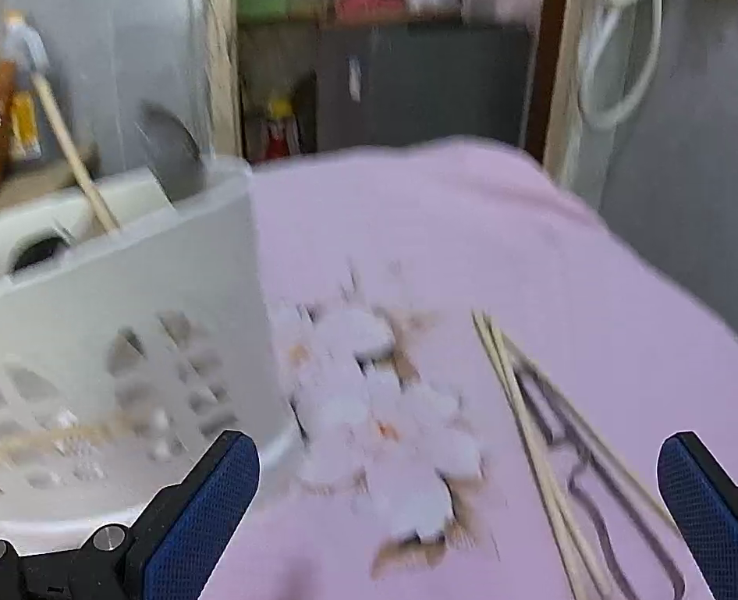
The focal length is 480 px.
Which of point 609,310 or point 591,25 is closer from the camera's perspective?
point 609,310

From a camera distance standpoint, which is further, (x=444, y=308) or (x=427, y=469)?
(x=444, y=308)

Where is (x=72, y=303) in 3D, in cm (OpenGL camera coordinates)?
(-8.7, -0.1, -12.0)

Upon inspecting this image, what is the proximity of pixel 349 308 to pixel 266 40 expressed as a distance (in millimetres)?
1907

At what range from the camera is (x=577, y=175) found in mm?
998

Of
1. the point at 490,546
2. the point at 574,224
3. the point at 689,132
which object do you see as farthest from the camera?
the point at 689,132

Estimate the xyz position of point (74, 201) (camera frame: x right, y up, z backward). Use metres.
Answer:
(-0.121, 0.038, -0.165)

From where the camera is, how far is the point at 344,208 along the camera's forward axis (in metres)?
0.421

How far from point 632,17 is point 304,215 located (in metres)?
0.869

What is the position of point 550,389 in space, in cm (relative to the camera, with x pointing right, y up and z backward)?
(9.7, -4.9, -24.3)

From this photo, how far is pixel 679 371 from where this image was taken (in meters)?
0.242

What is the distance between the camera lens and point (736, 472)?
179 mm

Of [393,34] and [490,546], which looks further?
[393,34]

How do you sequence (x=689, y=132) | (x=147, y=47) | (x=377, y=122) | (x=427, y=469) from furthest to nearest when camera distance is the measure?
(x=377, y=122), (x=689, y=132), (x=147, y=47), (x=427, y=469)

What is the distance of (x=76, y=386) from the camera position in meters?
0.132

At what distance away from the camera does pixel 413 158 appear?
497 millimetres

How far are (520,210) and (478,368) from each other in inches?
8.16

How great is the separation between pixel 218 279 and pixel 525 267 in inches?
9.98

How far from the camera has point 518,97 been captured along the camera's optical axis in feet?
4.188

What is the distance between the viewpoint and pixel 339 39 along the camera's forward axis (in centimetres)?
124.6

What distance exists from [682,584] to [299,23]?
2137 millimetres

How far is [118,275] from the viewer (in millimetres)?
125

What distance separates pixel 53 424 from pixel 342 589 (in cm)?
12.0
